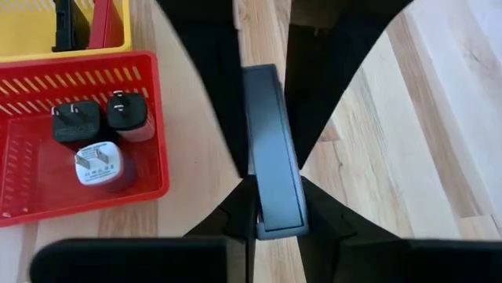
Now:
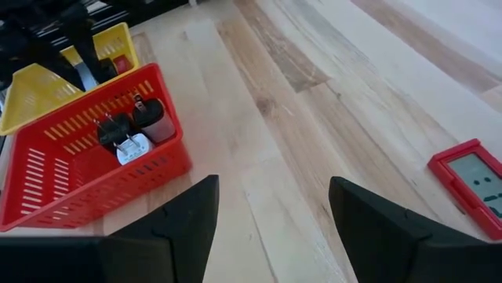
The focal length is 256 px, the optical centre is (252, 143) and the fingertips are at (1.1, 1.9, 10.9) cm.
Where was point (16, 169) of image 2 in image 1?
out of view
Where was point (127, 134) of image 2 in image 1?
[94, 138]
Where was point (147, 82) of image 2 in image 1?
[135, 69]
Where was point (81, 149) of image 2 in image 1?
[22, 112]
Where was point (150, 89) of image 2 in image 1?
[138, 76]
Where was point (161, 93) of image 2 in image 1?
[148, 86]
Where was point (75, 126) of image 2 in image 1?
[22, 88]
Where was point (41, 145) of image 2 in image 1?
out of view
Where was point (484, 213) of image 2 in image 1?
out of view
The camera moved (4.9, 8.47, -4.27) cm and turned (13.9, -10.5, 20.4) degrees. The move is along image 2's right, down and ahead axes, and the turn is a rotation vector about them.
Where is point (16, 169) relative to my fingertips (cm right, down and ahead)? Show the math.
Same point in image 1: out of view, so can't triangulate
Estimated depth ≈ 22.3 cm
Right of the camera ≈ -20.8 cm
Down from the camera ≈ 2.3 cm
From the fingertips = (right, down, depth) − fingertips = (-20.8, 2.3, 22.3) − (1.1, 1.9, 10.9) = (-21.9, 0.4, 11.4) cm
Would closing now pinch that exact spot? no
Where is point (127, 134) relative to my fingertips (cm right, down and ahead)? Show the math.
Same point in image 1: (94, 138)
Lens distortion: small
Corrected for the turn = (94, 138) rotated by (-13.9, 10.5, -20.4) degrees = (165, 244)
Shift in y = 244 − 134 = 110 px
Pixels from centre = 244 − 143 = 101 px
Depth = (focal length × move down − pixels from centre × move ahead) ÷ shift = (256 × 8.47 − 101 × (-4.27)) ÷ 110 = (2168.32 − (-431.27)) ÷ 110 = 2599.59 ÷ 110 = 23.6 cm
Right of the camera = (x − centre x) × depth ÷ focal length = (127 − 252) × 23.6 ÷ 256 = -11.5 cm
Down from the camera = (y − centre y) × depth ÷ focal length = (134 − 143) × 23.6 ÷ 256 = -0.8 cm
From the fingertips = (right, down, depth) − fingertips = (-11.5, -0.8, 23.6) − (1.1, 1.9, 10.9) = (-12.6, -2.7, 12.7) cm
Would closing now pinch that exact spot? no
